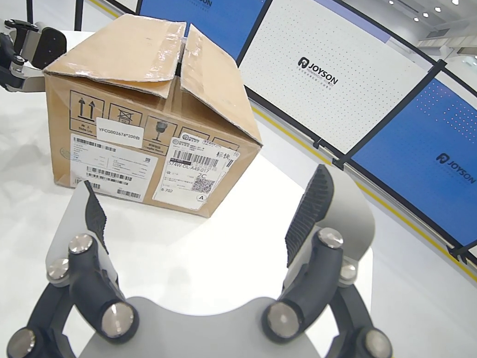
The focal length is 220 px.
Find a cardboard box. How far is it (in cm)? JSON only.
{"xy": [159, 132], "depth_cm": 25.3}
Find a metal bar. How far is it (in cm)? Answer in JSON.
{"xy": [439, 66], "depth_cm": 162.2}
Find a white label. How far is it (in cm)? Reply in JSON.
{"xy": [120, 172], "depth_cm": 29.6}
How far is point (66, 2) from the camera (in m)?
2.27
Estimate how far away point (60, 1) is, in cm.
224.6
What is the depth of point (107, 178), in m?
0.30
